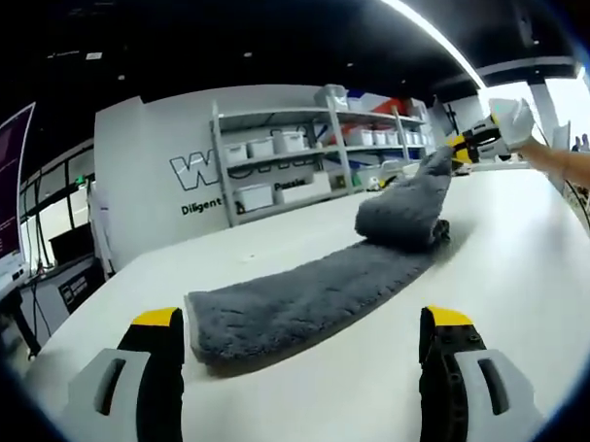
The distance between the lens and the surface at <303, 152> is 2.32 m.
From the lens, the surface at <311, 110> is about 2.39 m away.
The surface at <224, 208> lies at roughly 2.59 m from the camera.
The estimated depth of the surface at <339, 143> from the camera is 2.49 m.
A straight line from the surface at <339, 143> to the surface at <128, 153> would be 2.78 m long.
Measured from the camera, the surface at <222, 218> is 2.59 m away.
The surface at <252, 97> has a depth from the camera of 2.65 m.
In the real scene, the surface at <222, 218> and the surface at <252, 97> are separated by 1.83 m, point to point.
